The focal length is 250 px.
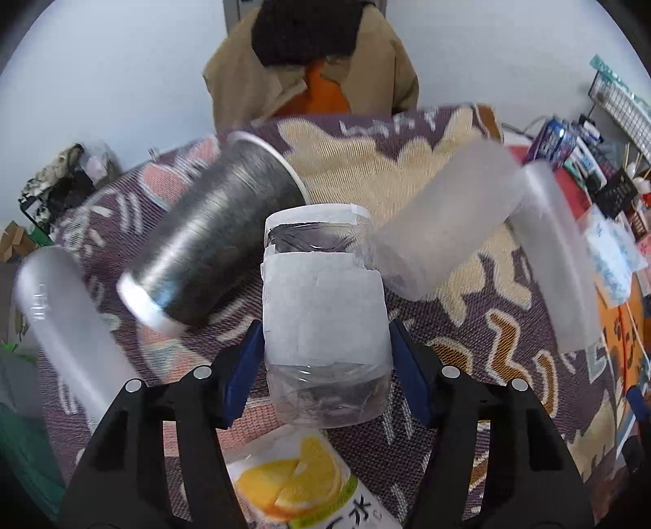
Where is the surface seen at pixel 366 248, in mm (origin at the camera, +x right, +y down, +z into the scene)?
(20, -6, 121)

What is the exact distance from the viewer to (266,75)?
55.8 centimetres

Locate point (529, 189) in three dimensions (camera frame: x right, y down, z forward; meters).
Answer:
(0.196, -0.069, 0.175)

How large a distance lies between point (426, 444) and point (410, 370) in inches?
4.59

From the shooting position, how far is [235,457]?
3.41 inches

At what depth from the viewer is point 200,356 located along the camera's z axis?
6.41 inches

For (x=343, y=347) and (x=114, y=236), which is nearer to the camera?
(x=343, y=347)

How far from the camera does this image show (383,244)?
171 mm

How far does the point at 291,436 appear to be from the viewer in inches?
3.89

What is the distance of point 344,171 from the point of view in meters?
0.243

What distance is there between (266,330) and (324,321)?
2.8 cm

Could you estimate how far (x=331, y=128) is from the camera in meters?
0.248

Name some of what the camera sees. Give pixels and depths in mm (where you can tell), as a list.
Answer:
- silver cup (212, 240): 139 mm
- lemon drink bottle (301, 484)

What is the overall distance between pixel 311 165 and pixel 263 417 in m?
0.224

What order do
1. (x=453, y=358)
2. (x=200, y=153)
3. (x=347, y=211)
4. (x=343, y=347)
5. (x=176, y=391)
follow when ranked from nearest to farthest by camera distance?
(x=176, y=391)
(x=343, y=347)
(x=347, y=211)
(x=453, y=358)
(x=200, y=153)

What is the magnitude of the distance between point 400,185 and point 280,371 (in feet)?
0.696

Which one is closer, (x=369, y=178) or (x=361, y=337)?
(x=361, y=337)

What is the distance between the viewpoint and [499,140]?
0.879 feet
